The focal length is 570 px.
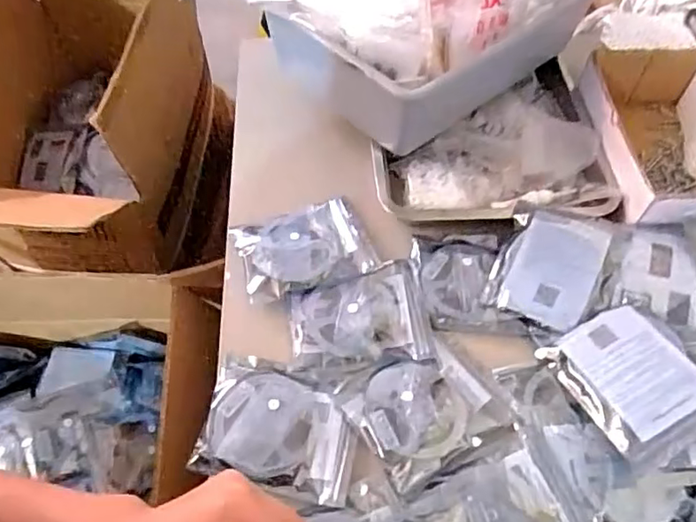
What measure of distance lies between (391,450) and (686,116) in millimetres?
610

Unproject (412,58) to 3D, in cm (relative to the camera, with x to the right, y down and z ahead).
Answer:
(6.9, -21.5, 61.0)

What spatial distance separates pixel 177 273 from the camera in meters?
0.691

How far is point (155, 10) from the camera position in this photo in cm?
107.2

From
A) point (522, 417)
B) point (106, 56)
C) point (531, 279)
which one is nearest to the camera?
point (522, 417)

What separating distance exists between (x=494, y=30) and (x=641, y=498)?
51.9cm

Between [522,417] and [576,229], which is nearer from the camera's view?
[522,417]

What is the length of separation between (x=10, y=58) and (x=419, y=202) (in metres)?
0.978

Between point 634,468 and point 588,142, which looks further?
point 588,142

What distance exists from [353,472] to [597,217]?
40.0cm

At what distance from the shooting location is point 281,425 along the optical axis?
1.829ft

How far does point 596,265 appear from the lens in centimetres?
61.8

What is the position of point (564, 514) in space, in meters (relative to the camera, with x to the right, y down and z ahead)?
(0.193, 0.226, 0.512)

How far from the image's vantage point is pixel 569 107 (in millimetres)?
816

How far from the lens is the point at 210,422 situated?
1.818ft

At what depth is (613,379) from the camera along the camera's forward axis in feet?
1.817

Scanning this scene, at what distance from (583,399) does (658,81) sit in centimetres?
48.7

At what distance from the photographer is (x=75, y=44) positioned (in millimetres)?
1199

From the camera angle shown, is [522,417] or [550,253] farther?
[550,253]

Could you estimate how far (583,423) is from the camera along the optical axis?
0.557 meters

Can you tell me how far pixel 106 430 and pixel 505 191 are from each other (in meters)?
0.609

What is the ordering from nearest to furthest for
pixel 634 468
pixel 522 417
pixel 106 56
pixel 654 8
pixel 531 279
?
pixel 634 468, pixel 522 417, pixel 531 279, pixel 654 8, pixel 106 56

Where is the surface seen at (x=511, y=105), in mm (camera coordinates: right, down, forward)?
(216, -205, 758)
